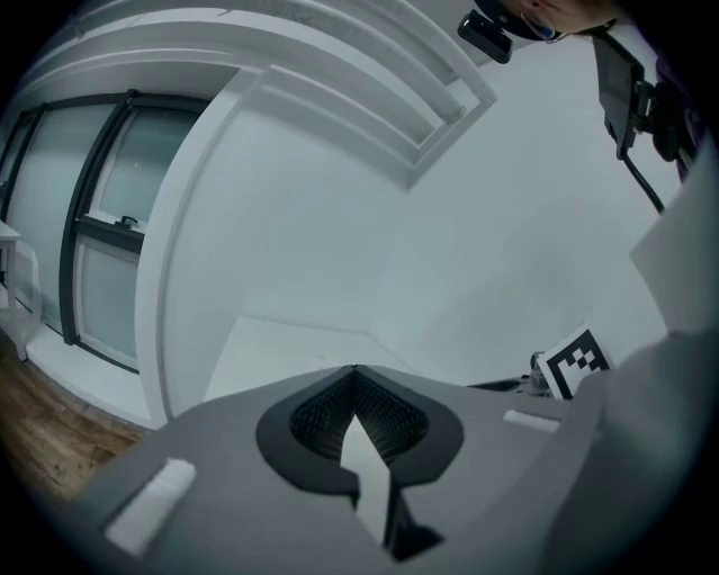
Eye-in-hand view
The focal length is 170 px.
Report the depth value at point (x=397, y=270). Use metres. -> 0.809 meters
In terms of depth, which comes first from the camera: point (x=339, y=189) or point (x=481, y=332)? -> Point (x=481, y=332)
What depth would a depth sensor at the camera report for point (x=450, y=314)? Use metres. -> 0.523 meters
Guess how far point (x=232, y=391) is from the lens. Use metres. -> 0.243 meters
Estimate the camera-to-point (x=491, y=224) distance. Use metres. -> 0.460 meters
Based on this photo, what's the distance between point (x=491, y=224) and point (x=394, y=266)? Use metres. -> 0.467 meters
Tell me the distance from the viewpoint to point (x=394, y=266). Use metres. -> 0.834 meters
